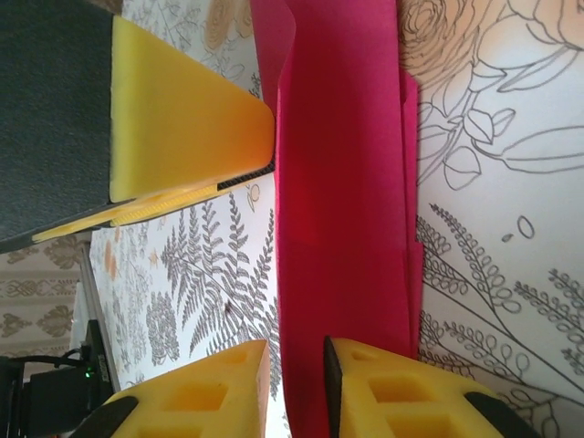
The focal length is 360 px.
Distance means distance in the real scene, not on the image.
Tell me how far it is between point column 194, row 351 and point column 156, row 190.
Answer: Roughly 0.151 m in a straight line.
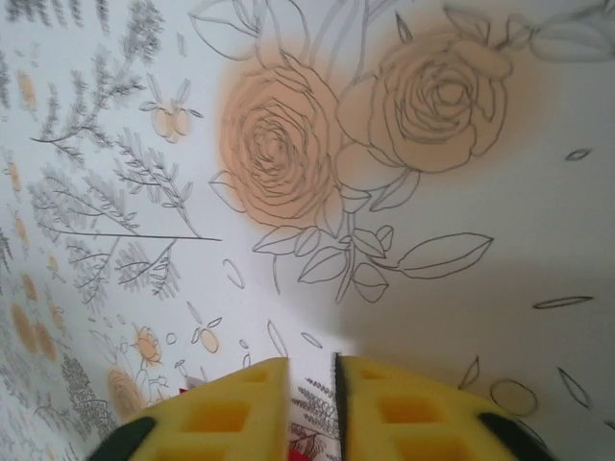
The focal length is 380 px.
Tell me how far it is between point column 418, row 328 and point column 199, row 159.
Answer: Roughly 0.079 m in a straight line.
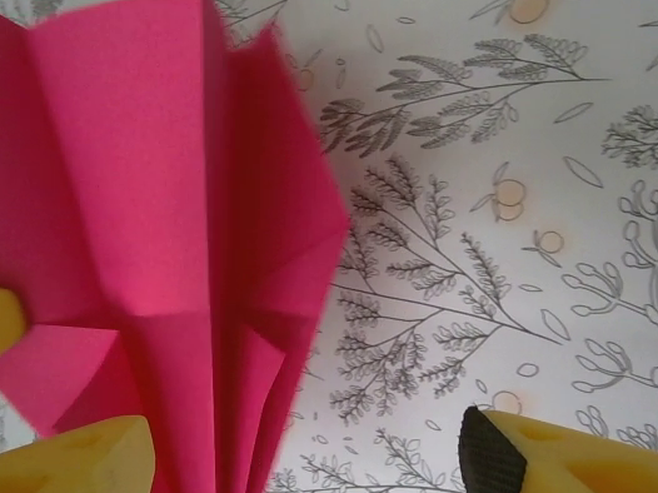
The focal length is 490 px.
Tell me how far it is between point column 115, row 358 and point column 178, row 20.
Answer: Roughly 0.098 m in a straight line.
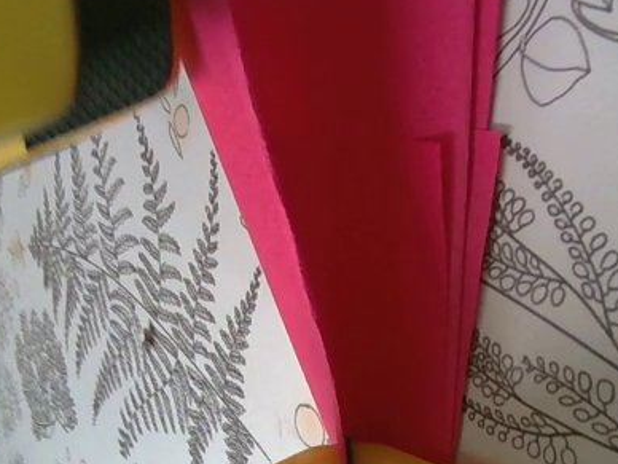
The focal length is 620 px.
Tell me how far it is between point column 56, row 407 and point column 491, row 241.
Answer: Roughly 0.202 m in a straight line.
